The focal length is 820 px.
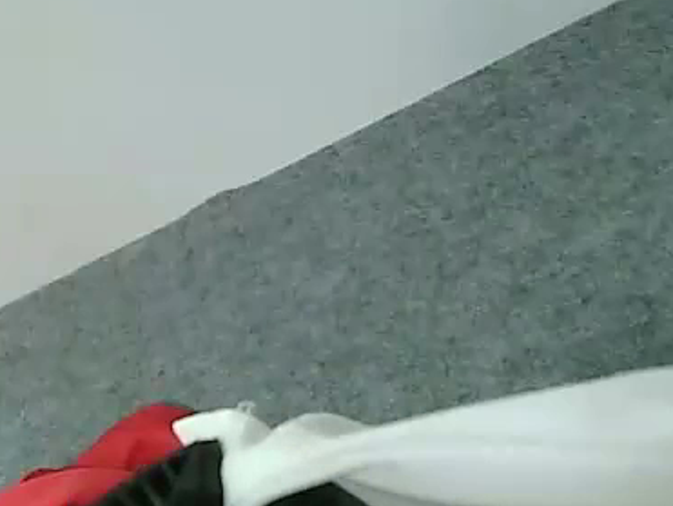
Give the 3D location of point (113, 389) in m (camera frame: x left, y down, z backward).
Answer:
(0.148, 0.090, -0.529)

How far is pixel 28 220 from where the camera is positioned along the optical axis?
574mm

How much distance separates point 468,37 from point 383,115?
0.073 meters

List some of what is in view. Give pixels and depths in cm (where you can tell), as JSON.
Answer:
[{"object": "pale wall", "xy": [64, 48], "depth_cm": 49.0}, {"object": "white shirt", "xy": [572, 465]}]

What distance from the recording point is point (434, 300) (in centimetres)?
47.0

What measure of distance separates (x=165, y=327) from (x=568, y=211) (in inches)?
10.42

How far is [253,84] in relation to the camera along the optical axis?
1.753 feet

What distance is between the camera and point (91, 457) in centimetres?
46.3

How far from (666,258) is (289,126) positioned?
254 millimetres

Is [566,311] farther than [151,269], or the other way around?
[151,269]

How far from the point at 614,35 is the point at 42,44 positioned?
349mm

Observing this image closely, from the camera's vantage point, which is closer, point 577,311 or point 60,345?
point 577,311

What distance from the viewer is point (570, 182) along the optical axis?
48.3 centimetres

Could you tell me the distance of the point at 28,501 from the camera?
406mm

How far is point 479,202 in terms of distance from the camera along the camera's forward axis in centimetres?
49.9

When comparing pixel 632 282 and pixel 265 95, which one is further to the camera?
pixel 265 95

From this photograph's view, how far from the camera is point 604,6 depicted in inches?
21.22

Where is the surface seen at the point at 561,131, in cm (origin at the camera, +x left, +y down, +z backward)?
(-13.3, -7.1, -50.7)
